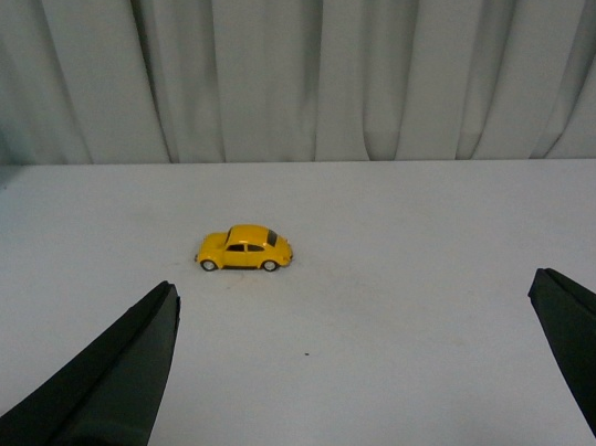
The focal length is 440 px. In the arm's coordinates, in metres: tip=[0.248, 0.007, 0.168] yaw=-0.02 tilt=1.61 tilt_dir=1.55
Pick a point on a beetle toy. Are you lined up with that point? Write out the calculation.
Beetle toy: pixel (244, 250)
Where the gripper would land, going straight down: below the image
Gap right in the image ≈ -0.072 m
Gap up in the image ≈ 0.297 m
Image right, in the arm's axes = (cos(yaw), sin(yaw)) = (cos(-0.02), sin(-0.02)) = (1.000, -0.020)
Image up, in the arm's axes = (-sin(yaw), cos(yaw)) = (0.020, 1.000)
Move = gap right × image right + gap up × image up = -0.072 × (1.000, -0.020) + 0.297 × (0.020, 1.000) = (-0.066, 0.298) m
Target = tip + move = (0.248, 0.007) + (-0.066, 0.298) = (0.182, 0.305) m
Distance to move = √((-0.066)² + 0.298²) = 0.305 m
Lined up (within 0.02 m)? 0.305 ≥ 0.02, so no
